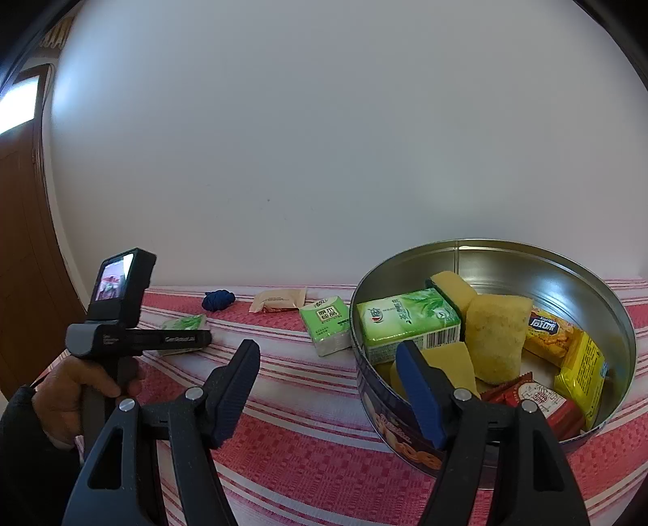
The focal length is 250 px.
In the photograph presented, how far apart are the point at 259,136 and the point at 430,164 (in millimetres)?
243

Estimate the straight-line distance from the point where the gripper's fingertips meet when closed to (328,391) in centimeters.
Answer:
9.2

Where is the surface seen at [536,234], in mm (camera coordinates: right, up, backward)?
(293, 66, -254)

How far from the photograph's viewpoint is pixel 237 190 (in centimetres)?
37.5

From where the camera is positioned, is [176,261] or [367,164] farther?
[176,261]

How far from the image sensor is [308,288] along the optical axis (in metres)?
0.385

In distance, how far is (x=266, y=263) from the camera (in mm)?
426

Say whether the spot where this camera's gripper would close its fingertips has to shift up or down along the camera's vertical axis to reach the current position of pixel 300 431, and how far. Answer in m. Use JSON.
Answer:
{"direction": "down", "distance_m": 0.078}

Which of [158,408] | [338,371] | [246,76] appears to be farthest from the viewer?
[246,76]

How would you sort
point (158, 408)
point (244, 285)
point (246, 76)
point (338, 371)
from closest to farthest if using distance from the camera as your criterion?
point (158, 408), point (338, 371), point (246, 76), point (244, 285)

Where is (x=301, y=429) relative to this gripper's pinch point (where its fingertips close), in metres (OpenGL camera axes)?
(-0.020, -0.077, -0.039)

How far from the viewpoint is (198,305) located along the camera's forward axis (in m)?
0.398

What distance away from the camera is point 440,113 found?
0.233 m

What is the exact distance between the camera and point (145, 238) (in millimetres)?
507

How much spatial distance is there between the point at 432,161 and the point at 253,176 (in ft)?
0.857

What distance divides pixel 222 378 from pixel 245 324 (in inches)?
9.51

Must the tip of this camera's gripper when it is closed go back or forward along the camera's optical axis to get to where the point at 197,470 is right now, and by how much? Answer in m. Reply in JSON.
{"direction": "back", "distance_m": 0.086}

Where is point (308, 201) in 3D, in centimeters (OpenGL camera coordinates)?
(-2.6, 11.5, -35.0)

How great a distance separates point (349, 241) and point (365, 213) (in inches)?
1.96

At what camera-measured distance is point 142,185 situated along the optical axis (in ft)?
1.430

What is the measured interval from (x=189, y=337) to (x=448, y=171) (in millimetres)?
357

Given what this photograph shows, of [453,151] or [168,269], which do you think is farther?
[168,269]

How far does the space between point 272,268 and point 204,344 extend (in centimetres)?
20.4

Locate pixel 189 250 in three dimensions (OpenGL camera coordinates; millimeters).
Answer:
(-290, 66, -476)

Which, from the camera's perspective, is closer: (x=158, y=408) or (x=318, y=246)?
(x=158, y=408)

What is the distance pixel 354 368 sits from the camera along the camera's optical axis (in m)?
0.221

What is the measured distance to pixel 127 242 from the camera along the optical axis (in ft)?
1.785
